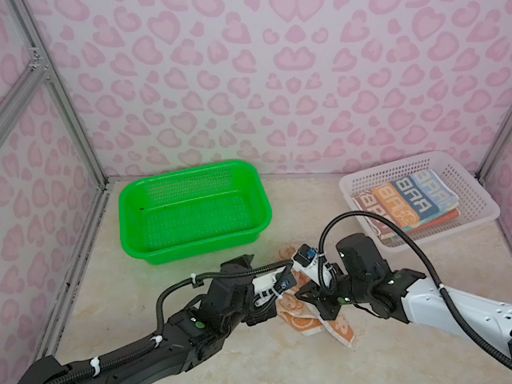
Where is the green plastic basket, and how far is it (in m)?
(164, 217), 1.136 m
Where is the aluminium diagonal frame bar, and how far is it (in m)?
(37, 77), 0.896 m
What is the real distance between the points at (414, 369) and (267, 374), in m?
0.318
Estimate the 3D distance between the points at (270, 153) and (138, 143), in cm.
38.5
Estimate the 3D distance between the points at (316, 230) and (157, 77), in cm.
57.5
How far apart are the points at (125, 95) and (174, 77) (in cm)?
14.7
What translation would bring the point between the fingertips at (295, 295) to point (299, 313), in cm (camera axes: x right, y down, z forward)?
1.4, 5.6, 6.8
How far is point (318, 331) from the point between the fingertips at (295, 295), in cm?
11.0
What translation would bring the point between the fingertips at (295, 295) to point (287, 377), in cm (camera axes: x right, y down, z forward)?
-1.7, 17.6, -0.1
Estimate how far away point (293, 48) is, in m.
0.967
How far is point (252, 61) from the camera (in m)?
0.991
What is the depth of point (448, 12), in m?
0.900
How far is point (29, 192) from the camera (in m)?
0.941
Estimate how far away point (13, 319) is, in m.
0.871
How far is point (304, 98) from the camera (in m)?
1.068
